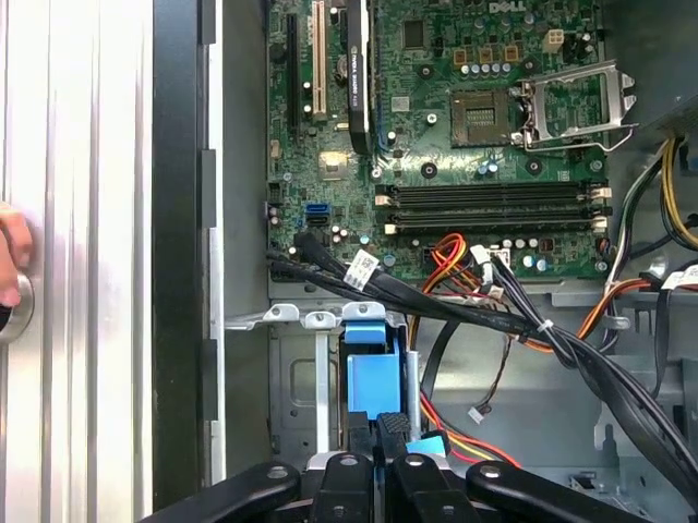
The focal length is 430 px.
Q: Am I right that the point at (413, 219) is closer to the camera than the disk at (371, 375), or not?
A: no
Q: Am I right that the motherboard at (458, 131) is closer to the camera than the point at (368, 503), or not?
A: no
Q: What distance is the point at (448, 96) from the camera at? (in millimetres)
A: 319 mm
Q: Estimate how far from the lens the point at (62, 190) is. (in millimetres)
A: 363 mm
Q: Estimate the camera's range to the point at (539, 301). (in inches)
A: 12.6 in
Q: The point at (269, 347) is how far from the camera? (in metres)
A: 0.335 m
